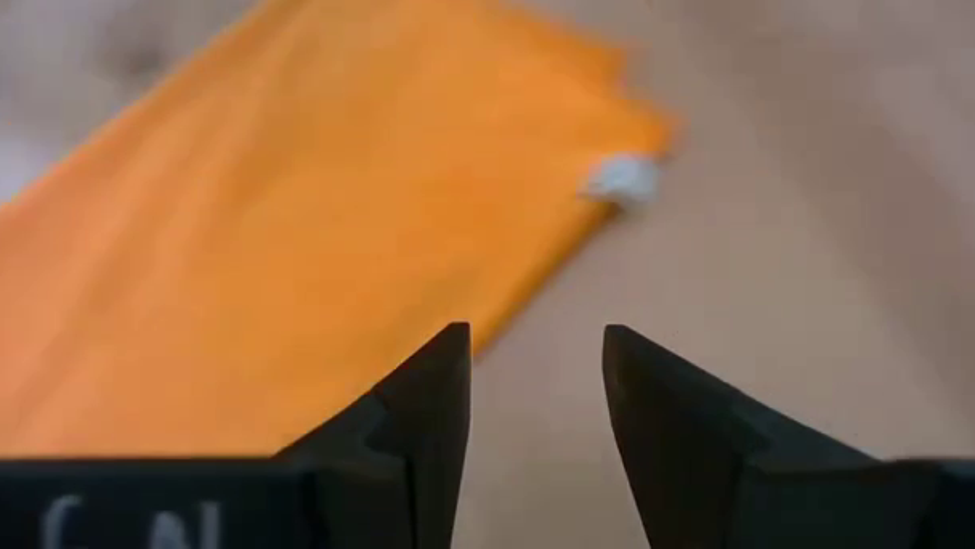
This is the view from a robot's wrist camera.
Question: The gripper should point straight at the orange towel located at x=323, y=204. How far must it move in each in-plane direction? I need it in cm.
Answer: 8.5 centimeters to the left / 0.2 centimeters up

Question: Forward gap along the gripper's axis between gripper tips and the orange towel located at x=323, y=204? I need it in cm.
Answer: 11.5 centimeters

